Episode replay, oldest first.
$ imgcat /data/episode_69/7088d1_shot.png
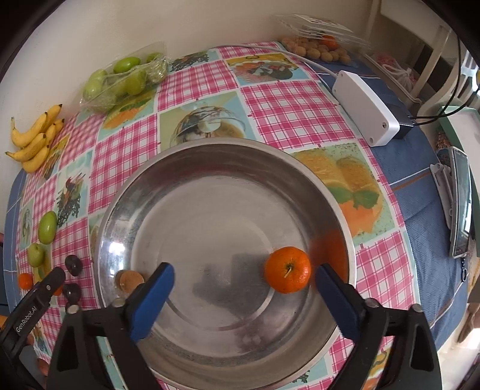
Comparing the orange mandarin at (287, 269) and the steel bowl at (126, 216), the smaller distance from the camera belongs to the orange mandarin.
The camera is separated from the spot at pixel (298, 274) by 12.6cm.
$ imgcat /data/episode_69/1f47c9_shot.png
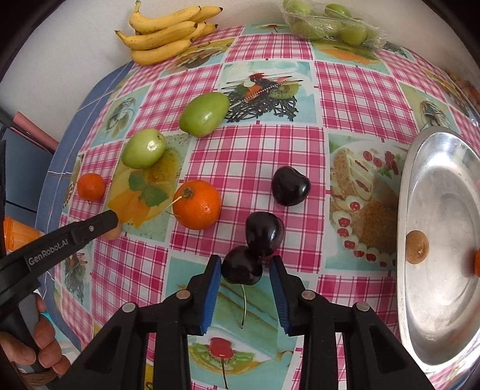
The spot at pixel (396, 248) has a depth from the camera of 8.2cm.
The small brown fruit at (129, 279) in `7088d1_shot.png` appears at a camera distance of 14.1cm.
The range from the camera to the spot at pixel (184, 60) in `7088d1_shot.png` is 27.2cm.
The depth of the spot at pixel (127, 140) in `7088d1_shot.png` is 21.3cm.
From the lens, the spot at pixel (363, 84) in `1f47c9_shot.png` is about 14.6cm away.
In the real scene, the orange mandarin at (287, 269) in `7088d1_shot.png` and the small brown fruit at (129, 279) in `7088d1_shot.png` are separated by 14.1cm, point to point.
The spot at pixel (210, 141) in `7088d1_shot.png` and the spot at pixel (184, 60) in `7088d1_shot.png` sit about 28.5cm from each other.
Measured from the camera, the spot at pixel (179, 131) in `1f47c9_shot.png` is 18.3cm away.
